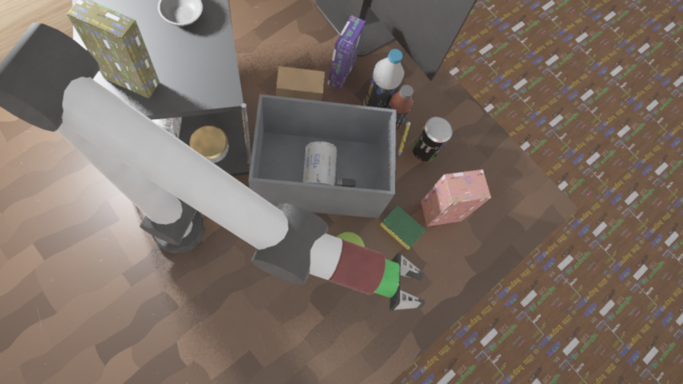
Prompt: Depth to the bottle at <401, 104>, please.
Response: ~1155 millimetres

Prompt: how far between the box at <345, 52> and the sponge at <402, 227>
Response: ~427 millimetres

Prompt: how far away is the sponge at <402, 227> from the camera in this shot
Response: ~1151 millimetres

